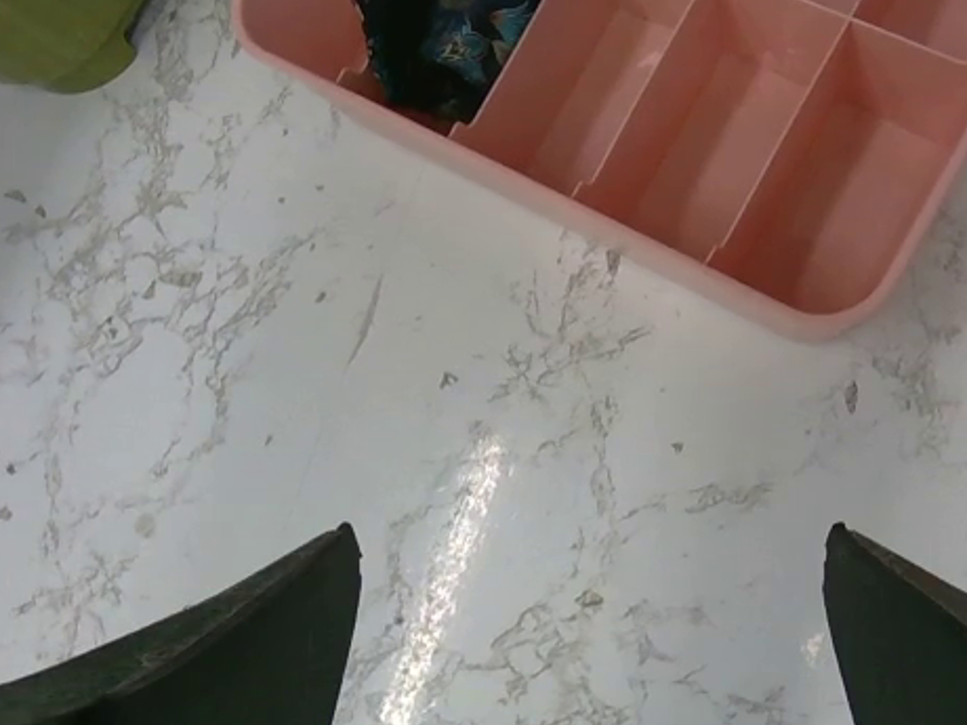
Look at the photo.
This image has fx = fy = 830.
**Along the approach axis only, how far from the fingertips to the pink tray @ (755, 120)?**
approximately 28.1 cm

**Left or right of the claw is the pink tray?**
right

